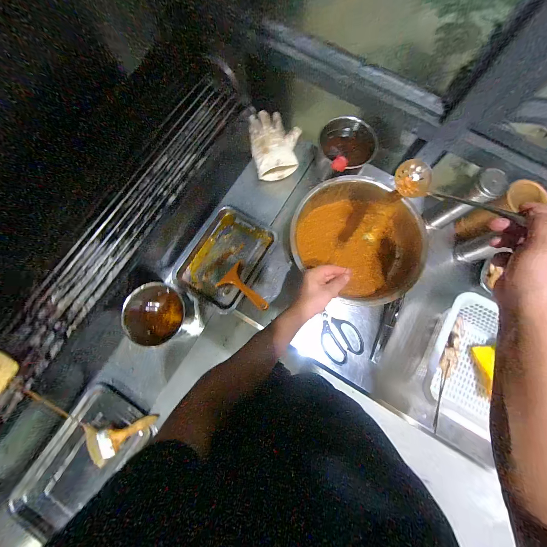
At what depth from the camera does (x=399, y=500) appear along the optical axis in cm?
31.9

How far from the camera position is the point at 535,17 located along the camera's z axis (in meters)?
0.419

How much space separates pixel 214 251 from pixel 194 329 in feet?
0.689

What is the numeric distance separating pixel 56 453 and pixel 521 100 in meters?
1.268

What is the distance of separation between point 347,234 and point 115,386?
2.311ft

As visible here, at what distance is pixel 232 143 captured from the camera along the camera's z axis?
2.168ft

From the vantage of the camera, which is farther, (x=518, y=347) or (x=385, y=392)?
(x=385, y=392)

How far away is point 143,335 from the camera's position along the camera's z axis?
0.582 meters

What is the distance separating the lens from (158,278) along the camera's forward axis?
62.2cm

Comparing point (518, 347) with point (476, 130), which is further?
point (476, 130)

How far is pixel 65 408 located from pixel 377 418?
0.779m

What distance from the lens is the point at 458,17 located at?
2.668 ft

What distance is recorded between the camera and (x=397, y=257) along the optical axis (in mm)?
625

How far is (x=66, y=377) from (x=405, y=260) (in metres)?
0.845

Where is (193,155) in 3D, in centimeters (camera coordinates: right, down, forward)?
(-20.5, -30.1, 61.6)

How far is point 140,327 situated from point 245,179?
484 mm

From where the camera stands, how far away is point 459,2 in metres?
0.791

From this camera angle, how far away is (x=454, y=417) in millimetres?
568

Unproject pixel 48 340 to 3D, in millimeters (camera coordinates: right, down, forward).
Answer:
(-453, 134, 485)

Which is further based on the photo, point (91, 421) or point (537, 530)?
point (91, 421)

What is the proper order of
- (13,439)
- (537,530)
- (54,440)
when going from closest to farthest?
(537,530) < (13,439) < (54,440)

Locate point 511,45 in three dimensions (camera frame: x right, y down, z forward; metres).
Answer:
(0.449, -0.429, 0.454)

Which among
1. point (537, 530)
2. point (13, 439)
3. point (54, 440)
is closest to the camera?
point (537, 530)
